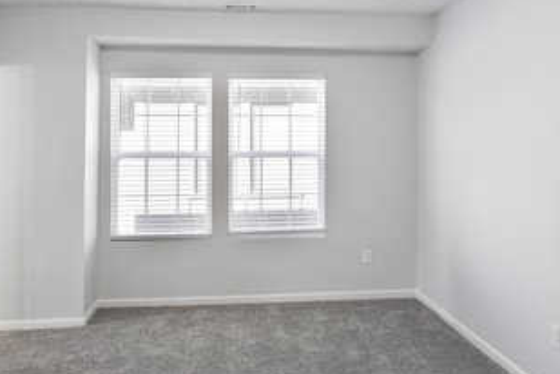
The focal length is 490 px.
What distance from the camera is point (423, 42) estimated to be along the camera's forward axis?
410cm

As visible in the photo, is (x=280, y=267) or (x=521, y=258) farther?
(x=280, y=267)

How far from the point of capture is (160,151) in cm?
430

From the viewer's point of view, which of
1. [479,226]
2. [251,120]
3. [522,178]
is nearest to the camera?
[522,178]

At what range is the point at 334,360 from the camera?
336 centimetres

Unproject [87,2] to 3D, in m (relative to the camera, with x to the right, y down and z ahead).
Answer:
(-1.46, -1.41, 3.63)

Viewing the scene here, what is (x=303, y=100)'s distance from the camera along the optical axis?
4414mm

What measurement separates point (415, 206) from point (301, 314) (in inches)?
57.6

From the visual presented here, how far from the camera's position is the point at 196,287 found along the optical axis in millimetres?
4459

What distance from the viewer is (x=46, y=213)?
384 cm

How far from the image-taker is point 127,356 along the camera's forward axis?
11.3ft

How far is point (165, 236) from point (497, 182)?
8.90 ft

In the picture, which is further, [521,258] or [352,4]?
[352,4]

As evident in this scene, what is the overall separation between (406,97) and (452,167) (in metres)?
0.94

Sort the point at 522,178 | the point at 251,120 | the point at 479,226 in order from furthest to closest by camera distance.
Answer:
the point at 251,120 → the point at 479,226 → the point at 522,178

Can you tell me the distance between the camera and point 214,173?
4413 millimetres

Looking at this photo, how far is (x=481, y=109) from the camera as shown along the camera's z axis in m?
3.39

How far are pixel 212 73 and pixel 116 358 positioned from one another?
239cm

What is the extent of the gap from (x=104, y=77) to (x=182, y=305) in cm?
211

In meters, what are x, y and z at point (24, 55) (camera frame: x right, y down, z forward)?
(-1.97, -1.02, 3.73)

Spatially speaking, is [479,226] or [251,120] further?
[251,120]

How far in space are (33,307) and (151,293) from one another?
934 millimetres

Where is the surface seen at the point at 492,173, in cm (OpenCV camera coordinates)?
(143, -10, 330)
